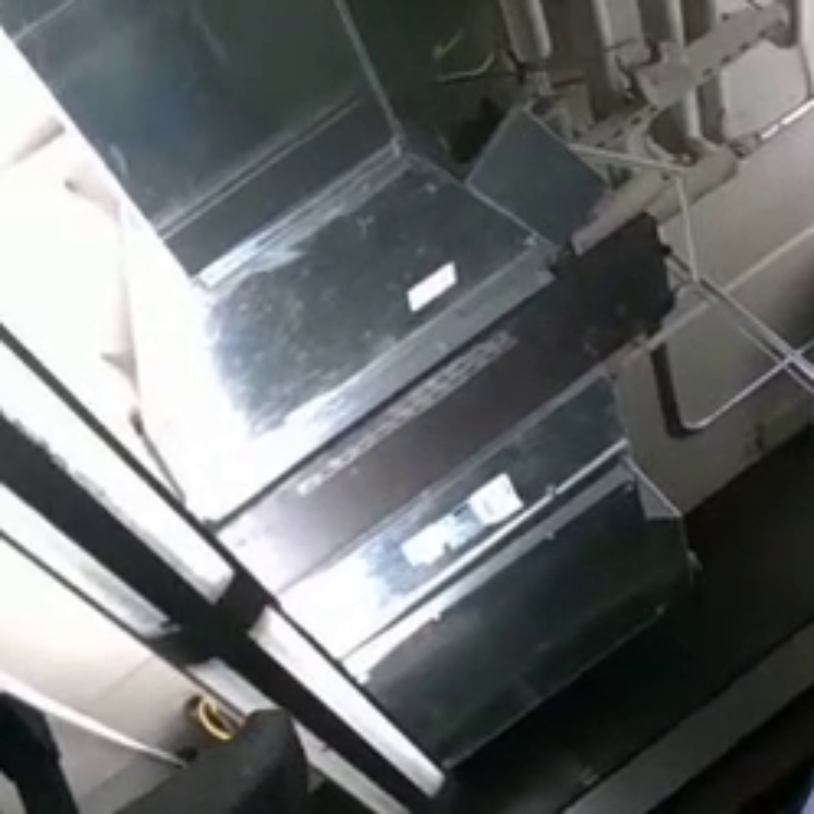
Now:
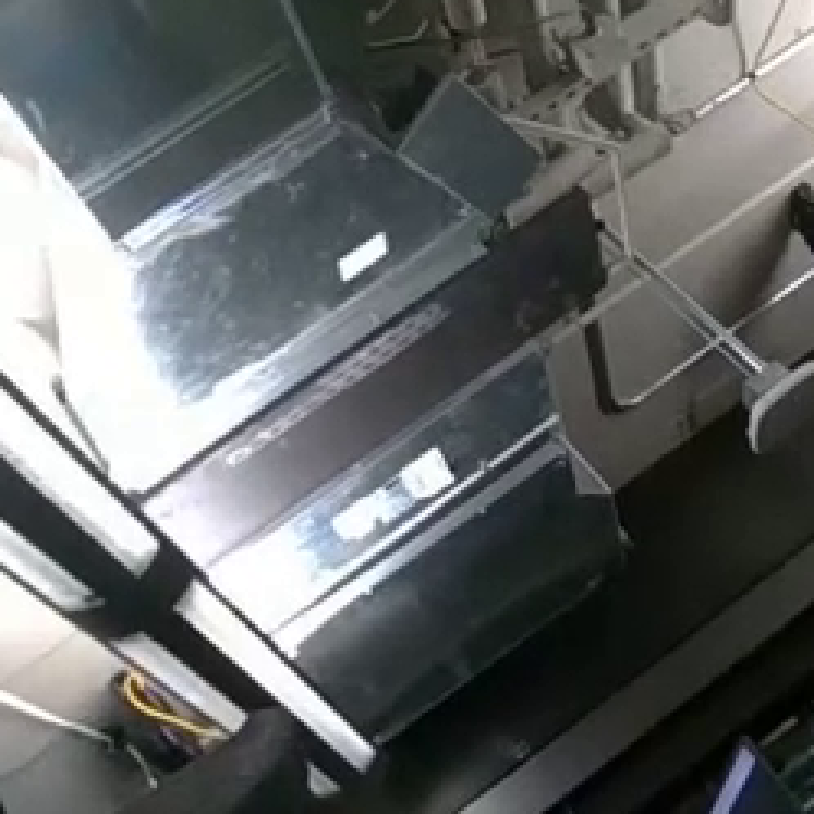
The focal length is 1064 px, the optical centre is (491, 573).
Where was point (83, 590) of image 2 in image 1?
[160, 616]
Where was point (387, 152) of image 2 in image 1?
[455, 183]
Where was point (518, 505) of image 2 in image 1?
[586, 530]
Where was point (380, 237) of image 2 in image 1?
[449, 267]
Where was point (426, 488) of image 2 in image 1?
[494, 514]
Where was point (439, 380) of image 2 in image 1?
[507, 407]
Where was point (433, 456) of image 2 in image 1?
[501, 482]
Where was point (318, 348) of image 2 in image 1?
[388, 377]
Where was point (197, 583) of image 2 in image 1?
[270, 609]
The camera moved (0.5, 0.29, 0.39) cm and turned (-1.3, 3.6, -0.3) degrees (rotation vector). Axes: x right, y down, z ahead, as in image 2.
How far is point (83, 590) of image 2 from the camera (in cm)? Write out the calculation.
Match in image 1: (160, 616)
Lens distortion: small
With the camera's turn undone = (160, 616) rotated by (1.3, -3.6, 0.3) degrees = (85, 591)
Parallax in x = 85 − 83 = 2 px, too small to triangulate
Depth by eye ≈ 176.9 cm
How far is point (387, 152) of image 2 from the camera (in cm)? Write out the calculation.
Match in image 1: (455, 183)
Lens distortion: small
With the camera's turn undone = (455, 183) rotated by (1.3, -3.6, 0.3) degrees = (389, 153)
Parallax in x = 389 − 387 = 2 px, too small to triangulate
Depth by eye ≈ 176.0 cm
